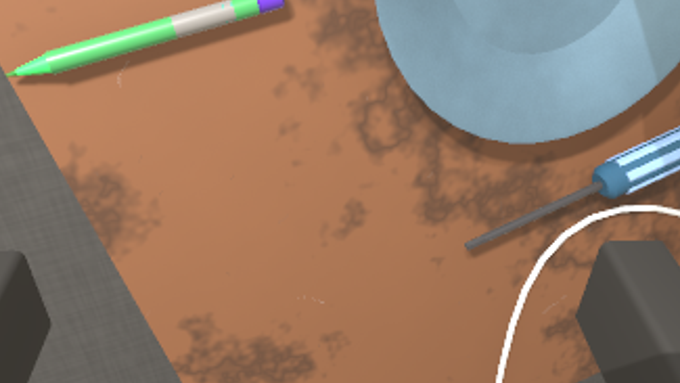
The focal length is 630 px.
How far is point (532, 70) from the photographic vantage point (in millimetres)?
290

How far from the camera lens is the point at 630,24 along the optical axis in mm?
295

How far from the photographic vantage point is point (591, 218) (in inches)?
13.67

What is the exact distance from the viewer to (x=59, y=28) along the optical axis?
0.23m

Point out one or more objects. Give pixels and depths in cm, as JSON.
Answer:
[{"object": "screwdriver", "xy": [632, 170], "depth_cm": 32.2}, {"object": "pen", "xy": [153, 32], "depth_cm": 23.0}]

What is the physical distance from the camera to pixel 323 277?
31.2 cm

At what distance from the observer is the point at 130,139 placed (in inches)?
9.92
